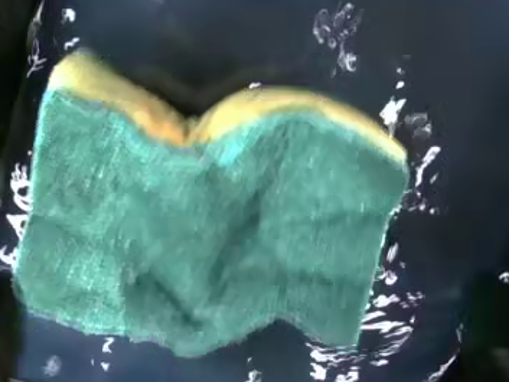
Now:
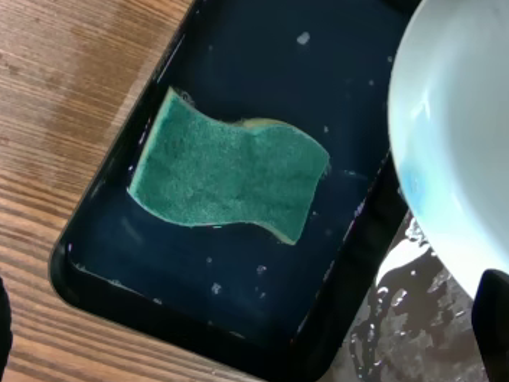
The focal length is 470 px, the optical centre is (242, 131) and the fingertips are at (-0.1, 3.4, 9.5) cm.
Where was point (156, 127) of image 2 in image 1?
[35, 156]
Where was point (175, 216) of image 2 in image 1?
[107, 321]
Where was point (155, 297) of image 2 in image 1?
out of view
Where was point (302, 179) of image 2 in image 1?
[346, 225]
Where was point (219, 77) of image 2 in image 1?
out of view
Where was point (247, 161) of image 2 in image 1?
[220, 211]
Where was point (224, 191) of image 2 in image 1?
[184, 276]
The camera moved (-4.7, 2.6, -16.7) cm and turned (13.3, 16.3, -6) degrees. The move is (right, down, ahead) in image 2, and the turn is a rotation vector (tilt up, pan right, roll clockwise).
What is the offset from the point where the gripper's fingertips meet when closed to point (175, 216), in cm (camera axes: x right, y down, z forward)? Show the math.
In image 1: (107, 321)
Lens distortion: small
Without the rotation = (107, 321) rotated by (-13.3, -16.3, 6) degrees = (-124, 480)
Disparity in x = -124 − 175 = -299 px
Pixels from centre = -124 − 242 = -366 px
Depth = (focal length × move right − pixels from centre × move ahead) ÷ disparity = (470 × (-4.7) − (-366) × (-16.7)) ÷ (-299) = (-2209 − 6112.2) ÷ (-299) = -8321.2 ÷ (-299) = 27.8 cm
Right of the camera = (x − centre x) × depth ÷ focal length = (175 − 242) × 27.8 ÷ 470 = -4.0 cm
Down from the camera = (y − centre y) × depth ÷ focal length = (216 − 131) × 27.8 ÷ 470 = 5.0 cm
Offset = (right, down, depth) − fingertips = (-4.0, 5.0, 27.8) − (-0.1, 3.4, 9.5) = (-3.9, 1.6, 18.3) cm
Would closing now pinch that exact spot? no
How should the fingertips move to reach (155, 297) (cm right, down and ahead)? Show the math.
In image 1: out of view, so can't triangulate
Estimated depth ≈ 29.6 cm
Right of the camera ≈ -5.6 cm
Down from the camera ≈ 10.6 cm
Offset = (right, down, depth) − fingertips = (-5.6, 10.6, 29.6) − (-0.1, 3.4, 9.5) = (-5.5, 7.2, 20.1) cm
Would closing now pinch that exact spot? no
